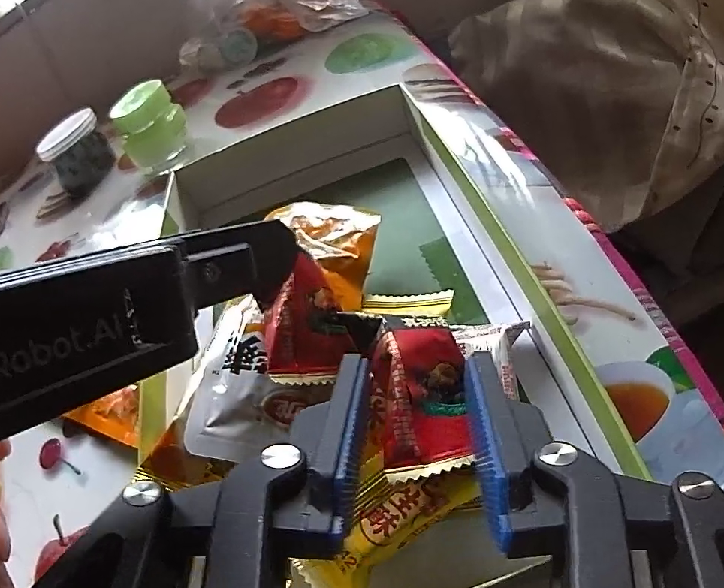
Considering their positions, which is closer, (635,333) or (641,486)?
(641,486)

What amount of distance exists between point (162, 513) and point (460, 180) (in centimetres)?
16.8

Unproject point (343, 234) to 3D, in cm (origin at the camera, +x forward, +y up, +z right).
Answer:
(19.4, 2.5, -0.8)

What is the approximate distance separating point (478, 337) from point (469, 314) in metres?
0.03

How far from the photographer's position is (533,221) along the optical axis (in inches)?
7.95

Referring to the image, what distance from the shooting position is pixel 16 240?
0.38 m

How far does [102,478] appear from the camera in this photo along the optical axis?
0.18 m

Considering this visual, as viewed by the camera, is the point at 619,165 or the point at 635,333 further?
the point at 619,165

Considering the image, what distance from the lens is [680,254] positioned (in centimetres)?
47.6

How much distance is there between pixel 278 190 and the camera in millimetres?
268

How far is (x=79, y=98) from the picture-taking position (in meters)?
0.56

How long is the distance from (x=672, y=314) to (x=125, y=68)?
0.82 m

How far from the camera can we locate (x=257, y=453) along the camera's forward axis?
0.14 metres

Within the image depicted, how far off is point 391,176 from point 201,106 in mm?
279

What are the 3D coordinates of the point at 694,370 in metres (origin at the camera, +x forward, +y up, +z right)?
(0.138, -0.032, 0.121)

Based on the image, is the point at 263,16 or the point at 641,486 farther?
the point at 263,16

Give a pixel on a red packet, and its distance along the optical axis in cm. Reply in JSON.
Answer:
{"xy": [422, 397], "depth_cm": 12.3}

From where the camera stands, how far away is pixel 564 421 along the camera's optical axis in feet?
0.46
